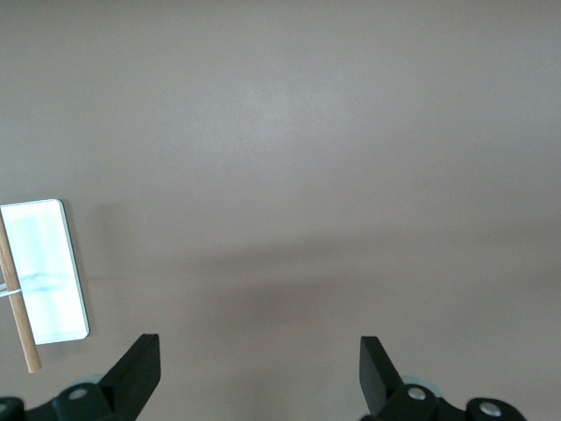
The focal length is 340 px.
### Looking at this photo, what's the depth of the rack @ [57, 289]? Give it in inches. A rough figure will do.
22

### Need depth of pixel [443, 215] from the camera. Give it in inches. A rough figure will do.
22

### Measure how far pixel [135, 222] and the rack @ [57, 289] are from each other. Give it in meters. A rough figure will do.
0.18

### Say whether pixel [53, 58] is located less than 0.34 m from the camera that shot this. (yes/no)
no

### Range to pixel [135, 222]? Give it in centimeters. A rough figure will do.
56

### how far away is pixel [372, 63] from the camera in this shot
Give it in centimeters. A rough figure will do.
52

